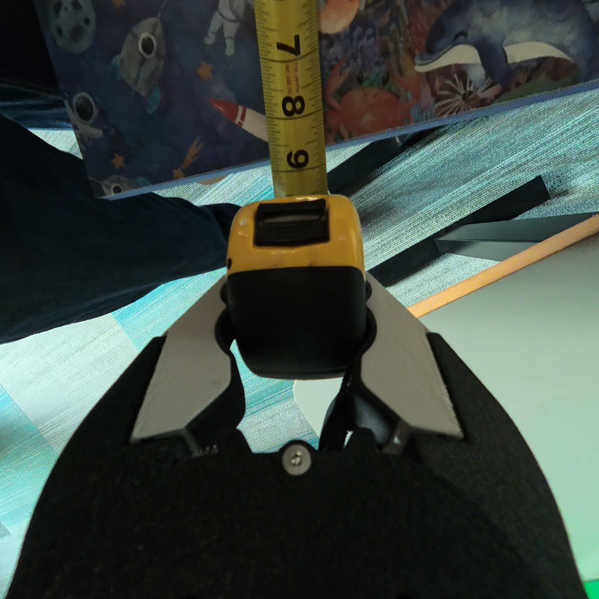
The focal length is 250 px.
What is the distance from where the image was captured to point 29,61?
0.286m

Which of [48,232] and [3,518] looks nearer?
[48,232]

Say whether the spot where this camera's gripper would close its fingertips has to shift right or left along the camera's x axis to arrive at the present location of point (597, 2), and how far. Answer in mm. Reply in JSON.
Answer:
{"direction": "right", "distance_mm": 123}

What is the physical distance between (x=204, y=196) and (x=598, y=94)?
118.8cm

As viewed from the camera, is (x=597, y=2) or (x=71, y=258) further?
(x=71, y=258)

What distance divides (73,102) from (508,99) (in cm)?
23.7

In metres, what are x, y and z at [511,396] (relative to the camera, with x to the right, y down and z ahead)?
(0.169, 0.078, 0.201)

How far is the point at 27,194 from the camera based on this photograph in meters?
0.228

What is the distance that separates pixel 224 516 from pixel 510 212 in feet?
3.328

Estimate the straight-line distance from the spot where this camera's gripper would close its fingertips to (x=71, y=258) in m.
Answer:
0.262

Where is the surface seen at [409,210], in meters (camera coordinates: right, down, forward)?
(0.354, -0.289, 0.812)

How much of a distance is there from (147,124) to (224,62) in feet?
0.183

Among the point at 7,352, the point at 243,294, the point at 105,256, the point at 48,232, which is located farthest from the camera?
the point at 7,352

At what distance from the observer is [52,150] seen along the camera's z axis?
26.7 centimetres

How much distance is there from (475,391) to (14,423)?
228.3 centimetres

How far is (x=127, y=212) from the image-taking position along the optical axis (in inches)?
12.82

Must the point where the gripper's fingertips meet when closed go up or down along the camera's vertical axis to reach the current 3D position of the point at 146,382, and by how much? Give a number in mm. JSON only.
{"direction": "down", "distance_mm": 39}

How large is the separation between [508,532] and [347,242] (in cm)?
7.8

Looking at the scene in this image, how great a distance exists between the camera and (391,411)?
64mm

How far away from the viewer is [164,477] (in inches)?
1.93

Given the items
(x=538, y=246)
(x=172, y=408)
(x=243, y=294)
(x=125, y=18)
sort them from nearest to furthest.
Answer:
1. (x=172, y=408)
2. (x=243, y=294)
3. (x=125, y=18)
4. (x=538, y=246)

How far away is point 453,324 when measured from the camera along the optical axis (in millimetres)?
197

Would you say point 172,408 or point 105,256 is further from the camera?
point 105,256

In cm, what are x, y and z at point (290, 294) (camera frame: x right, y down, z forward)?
(-0.3, -0.2, 8.8)

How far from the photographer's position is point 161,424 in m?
0.062

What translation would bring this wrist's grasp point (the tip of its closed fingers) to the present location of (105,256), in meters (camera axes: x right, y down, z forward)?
(-0.228, -0.036, 0.145)

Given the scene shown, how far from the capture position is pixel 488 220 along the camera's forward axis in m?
0.774
